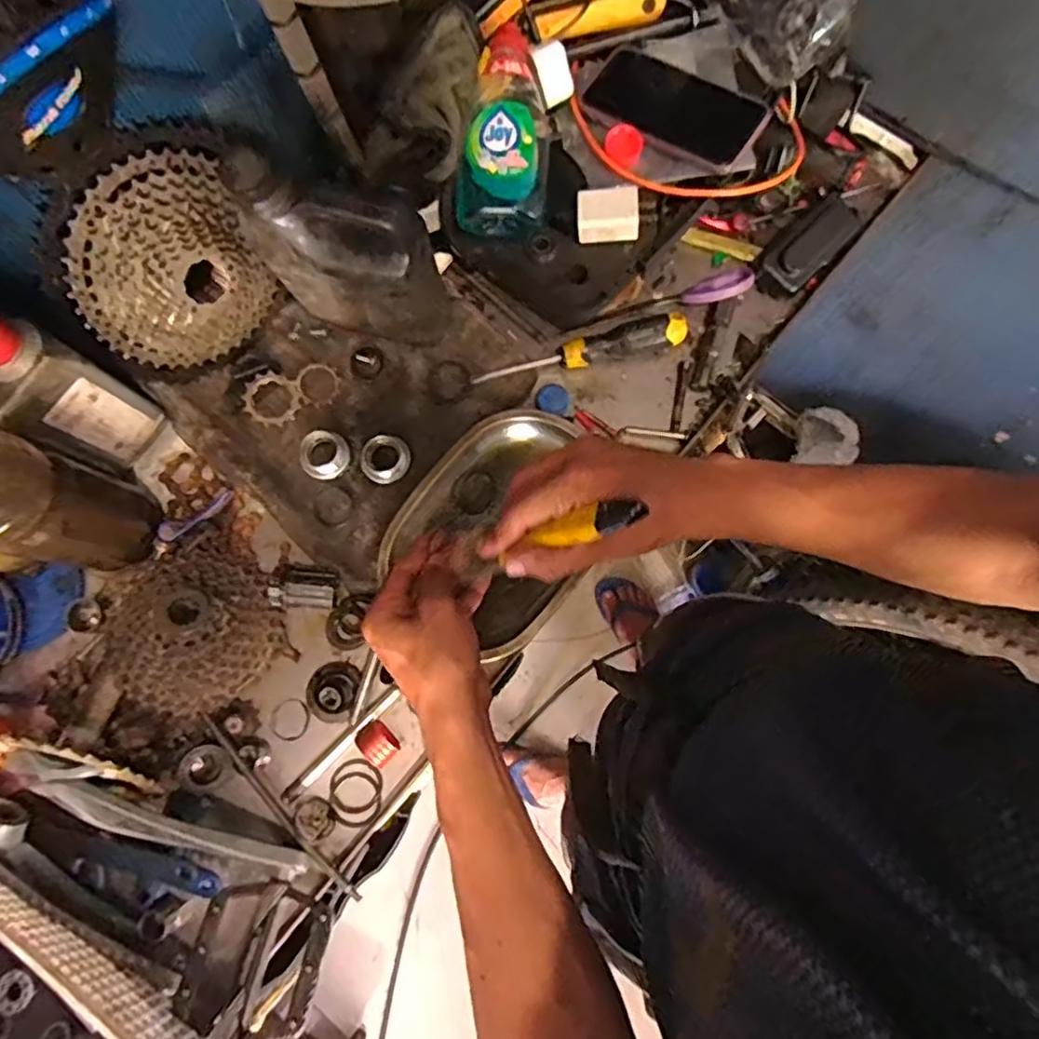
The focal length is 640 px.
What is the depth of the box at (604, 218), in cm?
53.4
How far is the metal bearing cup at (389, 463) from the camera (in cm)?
56.8
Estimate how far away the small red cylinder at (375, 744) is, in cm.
51.5
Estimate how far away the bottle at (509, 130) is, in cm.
53.7
